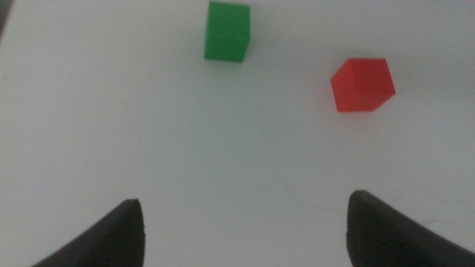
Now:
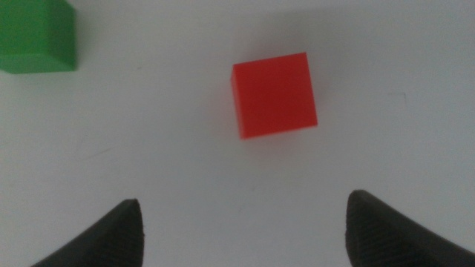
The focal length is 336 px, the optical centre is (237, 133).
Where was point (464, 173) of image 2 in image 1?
[472, 157]
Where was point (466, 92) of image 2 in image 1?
[464, 112]
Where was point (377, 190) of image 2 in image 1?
[421, 160]
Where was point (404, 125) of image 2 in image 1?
[431, 125]
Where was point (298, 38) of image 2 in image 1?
hidden
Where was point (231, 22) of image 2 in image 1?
[326, 56]
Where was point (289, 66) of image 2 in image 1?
[375, 66]
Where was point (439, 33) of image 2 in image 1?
[443, 79]
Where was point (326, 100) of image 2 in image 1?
[384, 105]
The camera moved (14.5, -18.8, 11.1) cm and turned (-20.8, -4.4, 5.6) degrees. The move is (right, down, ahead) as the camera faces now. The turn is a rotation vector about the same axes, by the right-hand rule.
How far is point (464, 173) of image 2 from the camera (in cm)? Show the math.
Same point in image 1: (472, 157)
Lens distortion: small
Without the rotation = (472, 157) rotated by (20.8, 4.4, -5.6) degrees = (523, 2)
Shift in y = 2 - 173 = -171 px
Pixels from centre = 2 - 133 = -131 px
Depth = (focal length * move down - pixels from centre * move ahead) / shift = (336 * (-18.8) - (-131) * 11.1) / (-171) = (-6316.8 - (-1454.1)) / (-171) = -4862.7 / (-171) = 28.4 cm
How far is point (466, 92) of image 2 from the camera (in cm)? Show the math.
Same point in image 1: (464, 112)
Lens distortion: small
Without the rotation = (464, 112) rotated by (20.8, 4.4, -5.6) degrees = (523, -54)
Shift in y = -54 - 92 = -146 px
Pixels from centre = -54 - 133 = -187 px
Depth = (focal length * move down - pixels from centre * move ahead) / shift = (336 * (-18.8) - (-187) * 11.1) / (-146) = (-6316.8 - (-2075.7)) / (-146) = -4241.1 / (-146) = 29.0 cm
